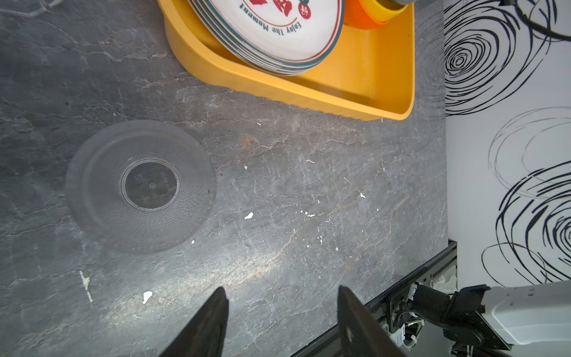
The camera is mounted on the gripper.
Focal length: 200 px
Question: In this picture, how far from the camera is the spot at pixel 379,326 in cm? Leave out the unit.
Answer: 7

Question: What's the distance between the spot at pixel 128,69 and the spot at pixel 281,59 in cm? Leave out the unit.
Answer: 14

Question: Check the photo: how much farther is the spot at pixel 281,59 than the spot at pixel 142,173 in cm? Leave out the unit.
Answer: 3

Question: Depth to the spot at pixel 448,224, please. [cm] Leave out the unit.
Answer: 64

